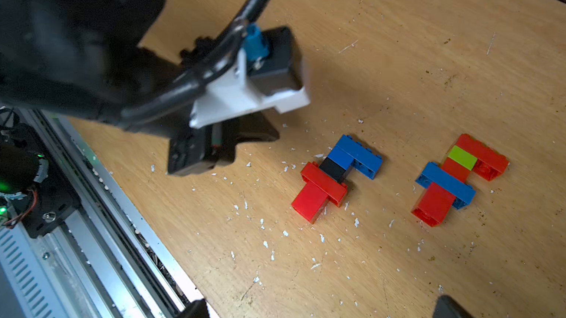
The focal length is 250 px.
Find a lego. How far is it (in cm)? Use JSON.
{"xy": [368, 161], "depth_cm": 32.6}
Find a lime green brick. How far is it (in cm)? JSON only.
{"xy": [460, 155], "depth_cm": 31.7}
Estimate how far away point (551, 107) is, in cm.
36.0
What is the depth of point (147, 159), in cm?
39.1
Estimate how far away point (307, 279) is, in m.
0.32
